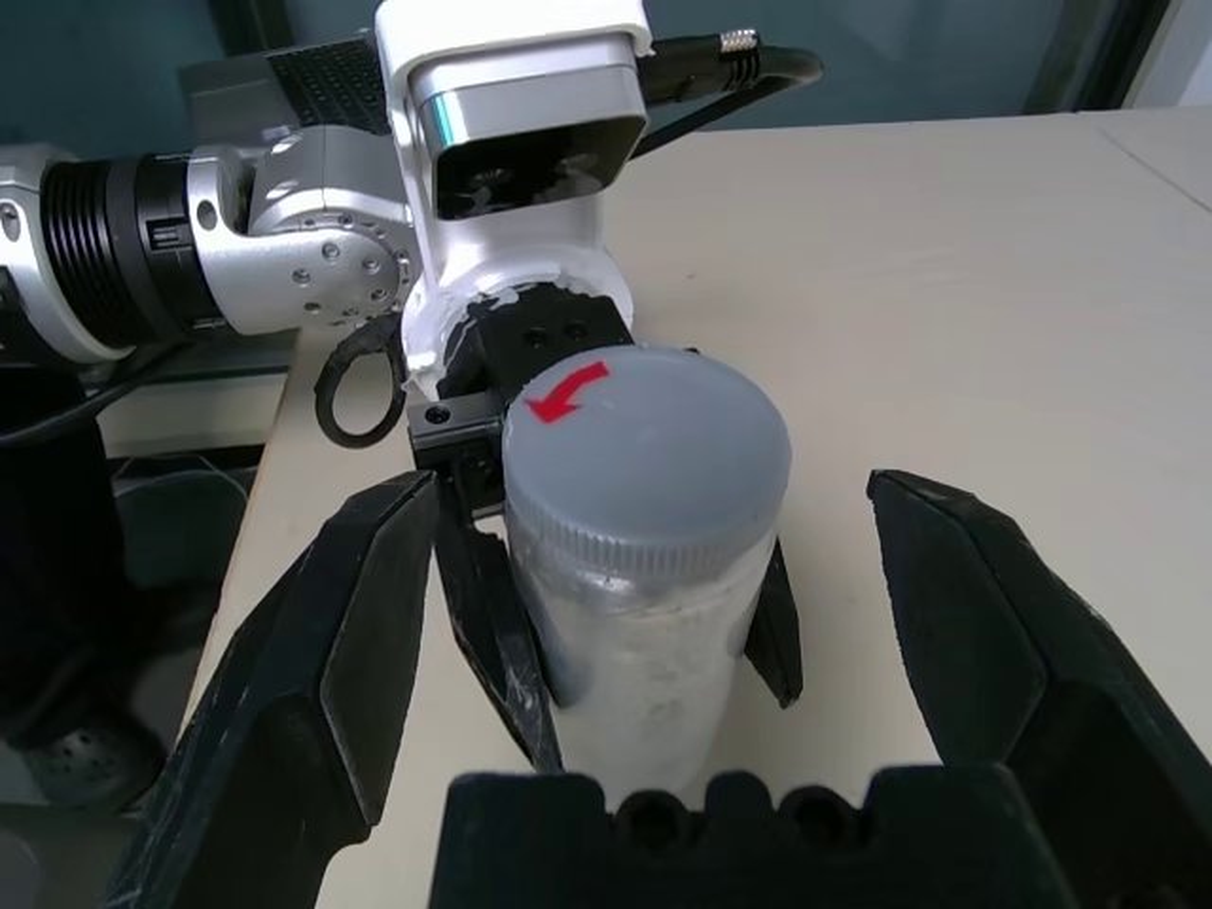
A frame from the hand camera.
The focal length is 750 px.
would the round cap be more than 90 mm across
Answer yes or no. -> no
